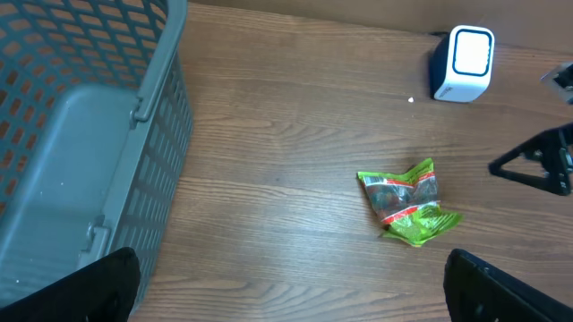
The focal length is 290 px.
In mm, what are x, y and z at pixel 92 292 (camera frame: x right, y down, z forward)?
(-49, 33, 72)

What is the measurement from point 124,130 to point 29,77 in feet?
0.48

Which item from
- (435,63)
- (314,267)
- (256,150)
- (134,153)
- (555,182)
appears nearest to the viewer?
(134,153)

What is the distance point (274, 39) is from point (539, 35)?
56.9 cm

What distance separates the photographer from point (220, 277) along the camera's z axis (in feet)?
1.55

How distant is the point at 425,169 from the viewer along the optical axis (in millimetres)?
529

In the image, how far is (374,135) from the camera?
0.56 metres

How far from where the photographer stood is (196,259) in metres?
0.48

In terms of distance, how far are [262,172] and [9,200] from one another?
0.40 metres

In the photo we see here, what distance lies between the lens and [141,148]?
0.813 feet

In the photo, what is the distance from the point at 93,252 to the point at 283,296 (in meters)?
0.33

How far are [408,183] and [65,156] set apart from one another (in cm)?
61.0

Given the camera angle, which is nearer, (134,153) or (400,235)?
(134,153)

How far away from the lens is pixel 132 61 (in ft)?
1.49

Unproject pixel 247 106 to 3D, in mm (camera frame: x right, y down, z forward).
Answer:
(-79, -106, 559)

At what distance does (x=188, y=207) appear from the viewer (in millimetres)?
497

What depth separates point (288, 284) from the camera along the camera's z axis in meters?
0.48

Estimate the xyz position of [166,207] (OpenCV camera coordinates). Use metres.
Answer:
(-0.187, 0.069, 0.445)

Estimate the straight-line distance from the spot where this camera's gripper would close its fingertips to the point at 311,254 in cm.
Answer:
41.8

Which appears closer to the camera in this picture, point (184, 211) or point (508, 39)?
point (184, 211)

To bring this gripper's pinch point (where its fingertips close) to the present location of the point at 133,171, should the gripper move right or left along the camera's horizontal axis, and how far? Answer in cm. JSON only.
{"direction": "left", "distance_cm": 12.7}

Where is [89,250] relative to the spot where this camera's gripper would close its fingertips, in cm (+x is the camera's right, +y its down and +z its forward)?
(-14.5, 3.2, 11.6)

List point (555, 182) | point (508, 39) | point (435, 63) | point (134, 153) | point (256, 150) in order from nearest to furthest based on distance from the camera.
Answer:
point (134, 153)
point (555, 182)
point (256, 150)
point (435, 63)
point (508, 39)

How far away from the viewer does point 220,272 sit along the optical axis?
474 mm

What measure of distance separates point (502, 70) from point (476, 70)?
5.85 inches

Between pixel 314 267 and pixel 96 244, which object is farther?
pixel 314 267

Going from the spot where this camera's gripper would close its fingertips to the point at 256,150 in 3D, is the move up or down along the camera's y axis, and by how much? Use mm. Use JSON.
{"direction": "up", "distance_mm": 54}
